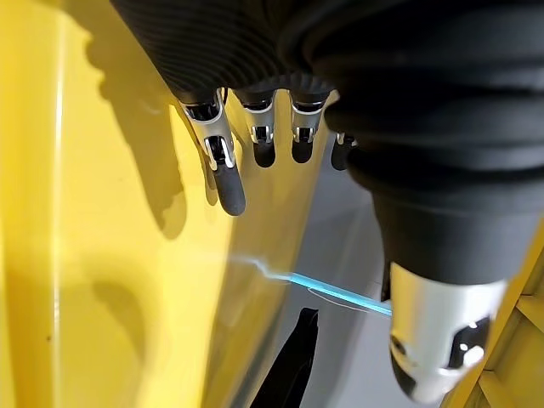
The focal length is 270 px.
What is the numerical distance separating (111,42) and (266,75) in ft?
0.16

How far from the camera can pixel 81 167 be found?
0.09m

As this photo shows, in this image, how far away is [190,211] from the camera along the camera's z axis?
153 mm

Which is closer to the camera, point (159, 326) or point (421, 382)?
point (421, 382)

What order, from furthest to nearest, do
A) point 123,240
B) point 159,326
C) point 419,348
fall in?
point 159,326 > point 123,240 > point 419,348

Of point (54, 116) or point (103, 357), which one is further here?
point (103, 357)

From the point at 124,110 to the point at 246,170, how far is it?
5.11 inches

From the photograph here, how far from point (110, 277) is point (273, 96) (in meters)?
0.12

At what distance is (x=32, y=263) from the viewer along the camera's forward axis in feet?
0.26

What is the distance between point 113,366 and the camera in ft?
0.41

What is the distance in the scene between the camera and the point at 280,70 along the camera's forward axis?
0.259 feet

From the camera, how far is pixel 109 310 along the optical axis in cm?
11.3

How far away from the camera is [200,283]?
191mm

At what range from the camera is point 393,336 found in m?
0.07

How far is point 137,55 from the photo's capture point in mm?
93

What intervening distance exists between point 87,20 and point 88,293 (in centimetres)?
9.0

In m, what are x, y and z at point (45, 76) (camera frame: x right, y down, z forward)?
(-0.061, -0.038, 0.070)

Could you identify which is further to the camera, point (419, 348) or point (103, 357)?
point (103, 357)

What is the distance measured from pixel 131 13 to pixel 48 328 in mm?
99

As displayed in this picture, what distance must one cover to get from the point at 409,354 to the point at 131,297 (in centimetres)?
11.6

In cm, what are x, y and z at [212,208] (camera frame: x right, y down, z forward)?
(-4.4, -0.7, 17.7)

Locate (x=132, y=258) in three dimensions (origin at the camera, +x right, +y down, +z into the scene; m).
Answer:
(-0.064, 0.018, 0.118)

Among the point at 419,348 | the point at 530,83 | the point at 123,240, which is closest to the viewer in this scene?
the point at 530,83
